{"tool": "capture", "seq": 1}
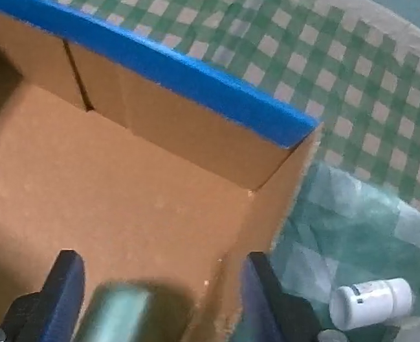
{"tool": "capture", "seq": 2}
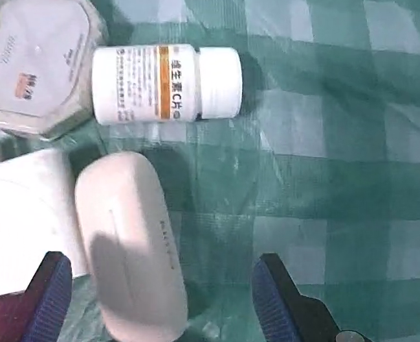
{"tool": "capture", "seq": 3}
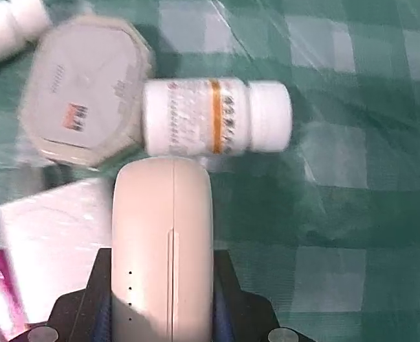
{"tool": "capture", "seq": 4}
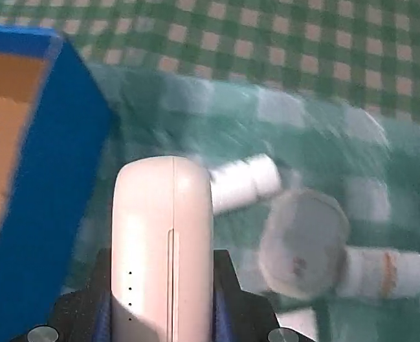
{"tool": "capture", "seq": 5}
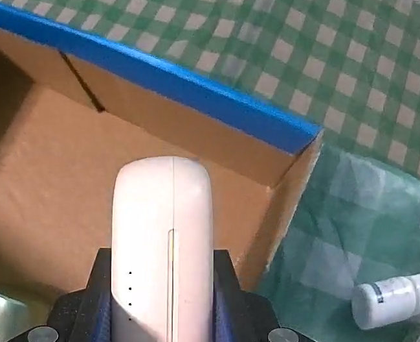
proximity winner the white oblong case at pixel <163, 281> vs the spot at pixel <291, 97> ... the white oblong case at pixel <163, 281>
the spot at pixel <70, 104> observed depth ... 0.260 m
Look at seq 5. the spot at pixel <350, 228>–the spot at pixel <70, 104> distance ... 0.203 m
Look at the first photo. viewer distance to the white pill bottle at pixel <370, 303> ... 0.216 m
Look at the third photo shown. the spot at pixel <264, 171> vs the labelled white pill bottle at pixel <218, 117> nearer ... the labelled white pill bottle at pixel <218, 117>
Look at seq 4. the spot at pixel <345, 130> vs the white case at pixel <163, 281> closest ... the white case at pixel <163, 281>
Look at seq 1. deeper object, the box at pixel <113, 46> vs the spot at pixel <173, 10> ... the spot at pixel <173, 10>
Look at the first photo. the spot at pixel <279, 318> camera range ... 0.086 m
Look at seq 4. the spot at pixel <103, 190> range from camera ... 0.271 m
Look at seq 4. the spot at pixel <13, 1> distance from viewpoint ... 0.735 m
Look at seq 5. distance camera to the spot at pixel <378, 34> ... 0.636 m
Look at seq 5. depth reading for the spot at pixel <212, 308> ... 0.102 m
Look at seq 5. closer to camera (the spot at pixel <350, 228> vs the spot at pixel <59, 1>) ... the spot at pixel <350, 228>
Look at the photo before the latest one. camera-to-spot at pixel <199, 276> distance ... 0.100 m
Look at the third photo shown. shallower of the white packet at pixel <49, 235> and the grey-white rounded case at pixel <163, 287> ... the grey-white rounded case
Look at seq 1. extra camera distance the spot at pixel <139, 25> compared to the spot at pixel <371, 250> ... 0.435 m
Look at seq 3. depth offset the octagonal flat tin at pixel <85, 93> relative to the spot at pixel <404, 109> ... -0.030 m
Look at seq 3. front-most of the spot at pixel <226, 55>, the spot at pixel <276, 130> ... the spot at pixel <276, 130>
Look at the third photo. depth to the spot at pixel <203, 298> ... 0.098 m
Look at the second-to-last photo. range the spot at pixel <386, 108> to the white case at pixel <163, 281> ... 0.649 m
